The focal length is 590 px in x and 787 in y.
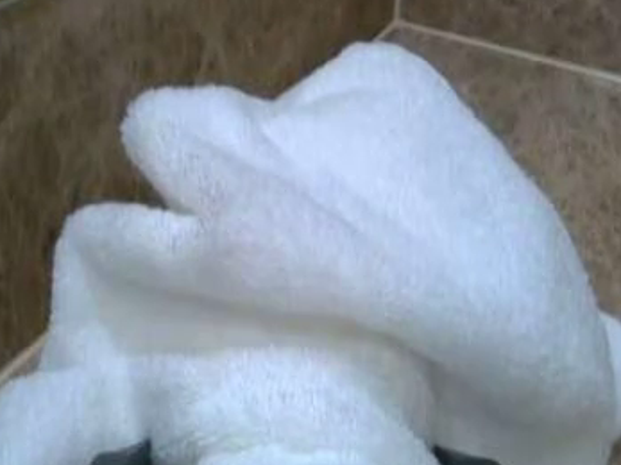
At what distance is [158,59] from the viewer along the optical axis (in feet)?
0.95

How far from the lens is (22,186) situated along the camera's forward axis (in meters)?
0.24

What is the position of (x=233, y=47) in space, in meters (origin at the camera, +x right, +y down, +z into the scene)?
(-0.044, -0.079, 0.335)

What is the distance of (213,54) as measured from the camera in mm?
322

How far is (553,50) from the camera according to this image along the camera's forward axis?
48.5 cm

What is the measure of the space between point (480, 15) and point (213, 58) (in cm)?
27.1

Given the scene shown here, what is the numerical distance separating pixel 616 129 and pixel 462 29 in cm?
14.6

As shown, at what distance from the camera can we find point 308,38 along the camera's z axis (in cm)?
40.2

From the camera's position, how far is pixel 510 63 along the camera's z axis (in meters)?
0.48

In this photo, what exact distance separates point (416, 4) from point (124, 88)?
321mm

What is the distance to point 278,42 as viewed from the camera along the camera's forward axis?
1.221ft

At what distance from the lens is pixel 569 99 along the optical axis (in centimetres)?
44.7

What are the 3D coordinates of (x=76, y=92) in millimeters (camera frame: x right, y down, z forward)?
(-104, -47, 253)

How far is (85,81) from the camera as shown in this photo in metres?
0.26

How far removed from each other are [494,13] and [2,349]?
41.7cm

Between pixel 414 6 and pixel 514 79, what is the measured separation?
0.11 metres

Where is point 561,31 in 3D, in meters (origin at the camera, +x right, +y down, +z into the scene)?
(0.194, -0.117, 0.477)

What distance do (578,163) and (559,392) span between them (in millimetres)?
232
